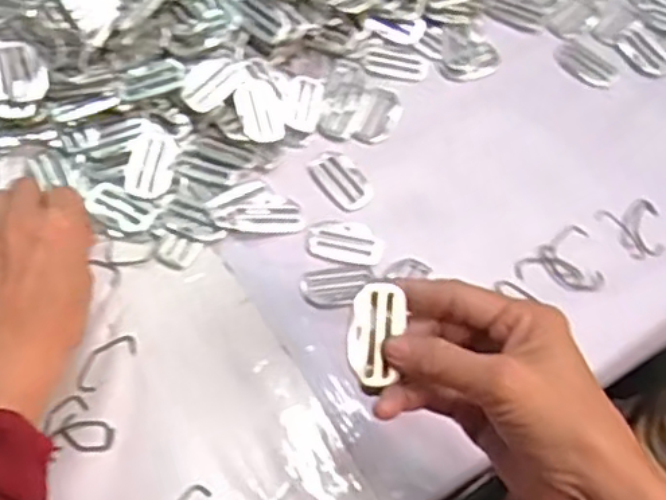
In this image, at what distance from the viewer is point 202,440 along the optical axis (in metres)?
0.443

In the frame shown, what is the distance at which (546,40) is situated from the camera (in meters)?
0.588

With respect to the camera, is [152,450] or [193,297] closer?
[152,450]

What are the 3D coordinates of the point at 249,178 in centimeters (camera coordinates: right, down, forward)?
(-5.7, -4.9, 52.3)

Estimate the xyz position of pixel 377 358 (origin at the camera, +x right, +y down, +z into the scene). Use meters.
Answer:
(0.020, 0.049, 0.347)

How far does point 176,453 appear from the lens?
1.435ft

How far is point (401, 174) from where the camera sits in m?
0.531

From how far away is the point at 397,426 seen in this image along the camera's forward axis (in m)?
0.443

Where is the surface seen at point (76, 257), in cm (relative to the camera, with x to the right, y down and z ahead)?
(-14.4, 0.4, 43.1)

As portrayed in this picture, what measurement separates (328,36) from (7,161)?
24.6cm

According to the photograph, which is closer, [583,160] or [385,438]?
[385,438]

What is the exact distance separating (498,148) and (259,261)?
0.189 metres

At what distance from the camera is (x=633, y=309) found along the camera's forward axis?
0.474m

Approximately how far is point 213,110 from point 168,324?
0.509 feet

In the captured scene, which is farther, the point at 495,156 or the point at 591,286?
the point at 495,156

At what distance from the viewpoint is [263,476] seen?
1.432 feet

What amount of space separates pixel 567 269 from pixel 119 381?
0.291 meters

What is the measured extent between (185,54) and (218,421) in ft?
0.859

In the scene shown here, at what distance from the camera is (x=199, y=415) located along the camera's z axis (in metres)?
0.450

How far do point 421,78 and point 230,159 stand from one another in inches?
6.18

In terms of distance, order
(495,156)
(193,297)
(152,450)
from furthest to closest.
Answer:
1. (495,156)
2. (193,297)
3. (152,450)

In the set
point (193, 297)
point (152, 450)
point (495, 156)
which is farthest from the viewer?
point (495, 156)

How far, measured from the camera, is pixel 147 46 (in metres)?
0.547
